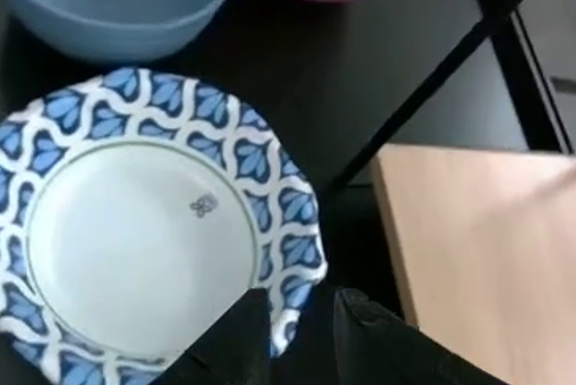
If the wrist turned the camera toward the blue bowl at (117, 2), would it be turning left or right? Answer: left
Which half of the picture (left or right) would you mask so that the part of the blue bowl at (117, 2) disappears? Answer: left
